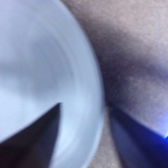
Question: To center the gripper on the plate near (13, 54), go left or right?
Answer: left

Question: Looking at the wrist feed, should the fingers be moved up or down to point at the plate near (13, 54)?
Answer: up

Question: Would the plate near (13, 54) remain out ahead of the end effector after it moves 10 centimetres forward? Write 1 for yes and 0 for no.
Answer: 0

